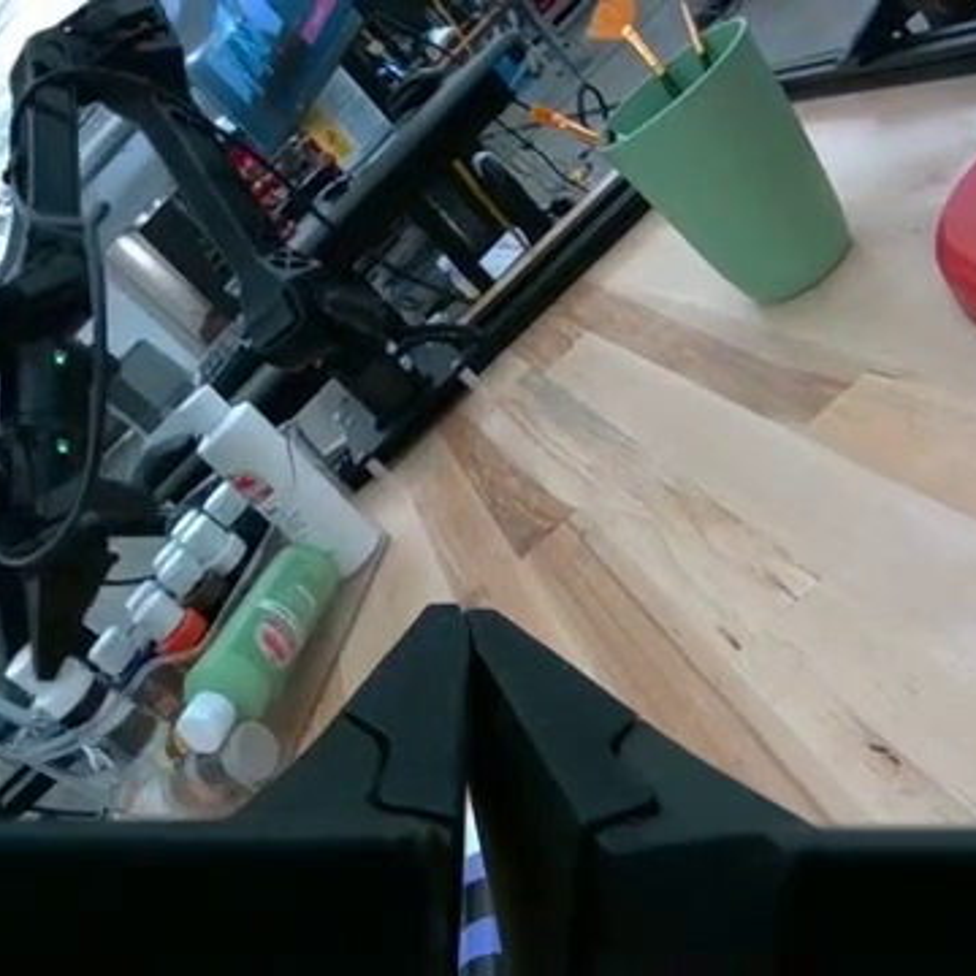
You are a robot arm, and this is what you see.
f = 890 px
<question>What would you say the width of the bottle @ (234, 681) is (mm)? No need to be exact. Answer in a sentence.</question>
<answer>The bottle @ (234, 681) has a width of 49mm.</answer>
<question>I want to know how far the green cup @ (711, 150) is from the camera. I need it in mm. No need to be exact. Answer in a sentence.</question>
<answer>From where the picture was taken, the green cup @ (711, 150) is about 407mm away.</answer>
